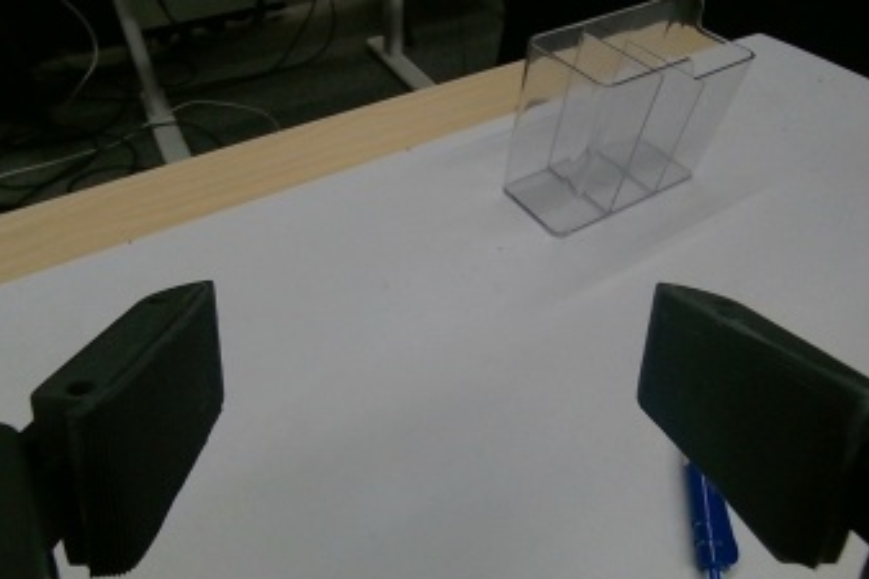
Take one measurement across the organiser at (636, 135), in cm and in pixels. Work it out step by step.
Real size ≈ 15.0 cm
Opposite edges: (509, 155), (745, 46)
Apparent size = √((745 − 509)² + (155 − 46)²) = 260 px
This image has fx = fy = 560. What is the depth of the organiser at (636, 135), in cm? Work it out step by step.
Depth = focal length × real size / apparent size = 560 × 15.0 / 260 = 32.3 cm
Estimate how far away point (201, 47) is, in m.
1.825
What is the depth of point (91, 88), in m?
1.647
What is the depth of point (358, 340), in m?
0.297
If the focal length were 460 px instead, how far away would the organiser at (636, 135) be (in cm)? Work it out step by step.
Depth = focal length × real size / apparent size = 460 × 15.0 / 260 = 26.5 cm
